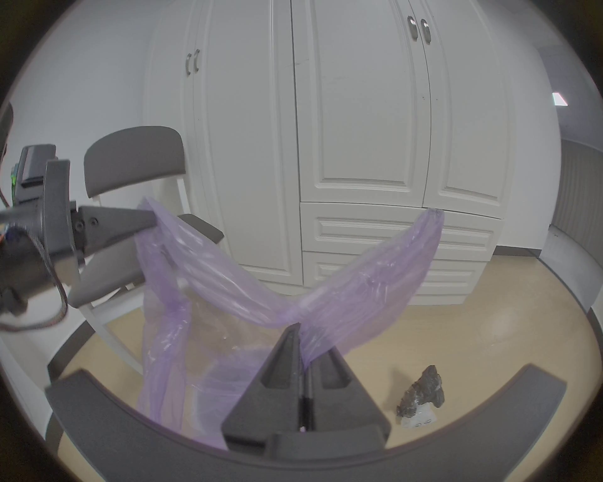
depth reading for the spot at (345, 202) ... 492 millimeters
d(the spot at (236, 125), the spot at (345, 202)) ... 443 millimeters
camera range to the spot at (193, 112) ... 442 millimeters
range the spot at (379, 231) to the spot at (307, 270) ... 311 millimeters
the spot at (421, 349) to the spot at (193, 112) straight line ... 1221 millimeters
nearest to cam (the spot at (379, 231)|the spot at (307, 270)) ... the spot at (379, 231)
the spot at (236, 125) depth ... 448 millimeters
